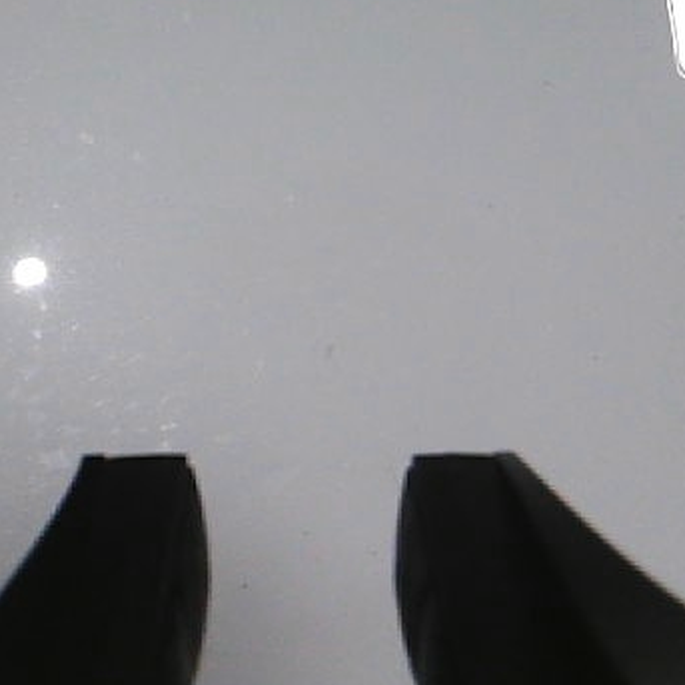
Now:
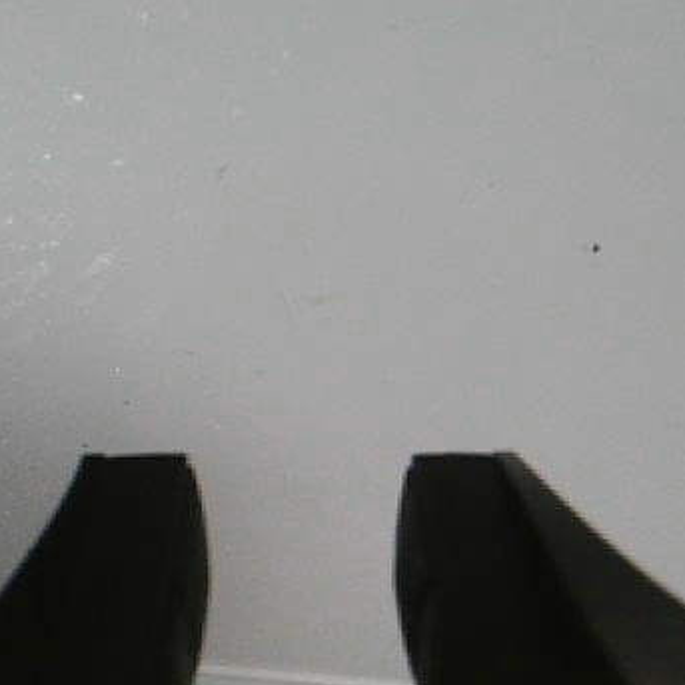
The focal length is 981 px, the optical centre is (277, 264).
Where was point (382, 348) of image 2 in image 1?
hidden
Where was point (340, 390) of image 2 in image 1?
hidden
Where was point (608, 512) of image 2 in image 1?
out of view
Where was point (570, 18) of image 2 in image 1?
[664, 163]
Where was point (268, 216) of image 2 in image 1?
[378, 375]
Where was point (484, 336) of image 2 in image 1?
[605, 488]
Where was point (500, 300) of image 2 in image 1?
[619, 450]
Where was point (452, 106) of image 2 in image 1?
[552, 257]
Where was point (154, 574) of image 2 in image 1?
on the gripper
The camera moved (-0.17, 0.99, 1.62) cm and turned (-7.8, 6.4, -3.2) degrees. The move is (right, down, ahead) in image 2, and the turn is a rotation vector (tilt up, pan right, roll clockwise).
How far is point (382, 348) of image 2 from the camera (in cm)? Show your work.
Same point in image 1: hidden, so can't triangulate
Depth ~ 35.8 cm
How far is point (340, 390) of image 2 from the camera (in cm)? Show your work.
Same point in image 1: hidden, so can't triangulate
Depth ~ 34.9 cm
